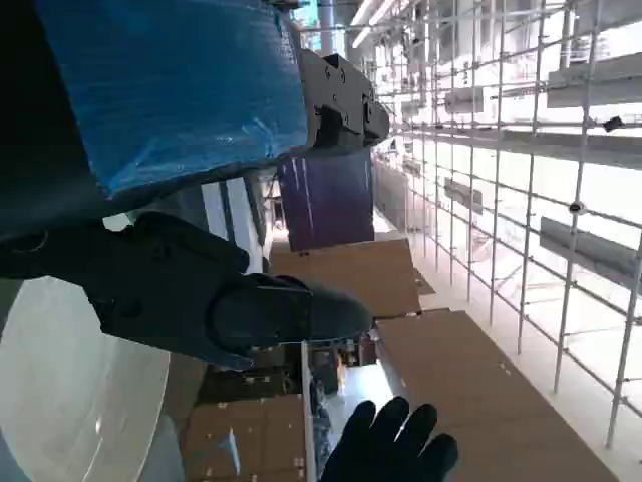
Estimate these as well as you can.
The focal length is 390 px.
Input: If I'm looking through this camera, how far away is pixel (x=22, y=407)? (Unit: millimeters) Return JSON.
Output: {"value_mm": 286}
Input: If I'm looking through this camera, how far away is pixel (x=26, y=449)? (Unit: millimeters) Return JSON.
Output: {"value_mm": 286}
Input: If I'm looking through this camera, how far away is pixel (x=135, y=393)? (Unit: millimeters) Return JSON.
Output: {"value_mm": 427}
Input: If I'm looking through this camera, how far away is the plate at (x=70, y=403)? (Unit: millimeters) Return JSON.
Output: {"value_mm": 345}
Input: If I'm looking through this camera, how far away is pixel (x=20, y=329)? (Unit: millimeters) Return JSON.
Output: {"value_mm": 293}
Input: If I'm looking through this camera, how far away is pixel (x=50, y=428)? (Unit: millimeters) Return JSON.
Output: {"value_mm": 314}
